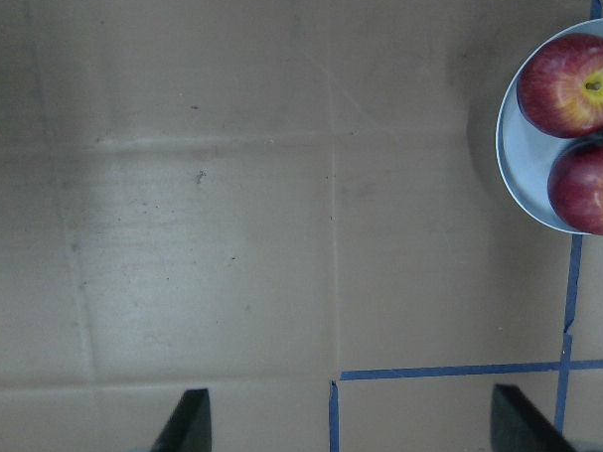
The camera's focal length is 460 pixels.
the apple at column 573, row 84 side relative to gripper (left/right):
right
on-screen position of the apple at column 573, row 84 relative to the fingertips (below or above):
above
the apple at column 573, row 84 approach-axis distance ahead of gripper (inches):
7.5
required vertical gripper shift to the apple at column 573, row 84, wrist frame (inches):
up by 5.8
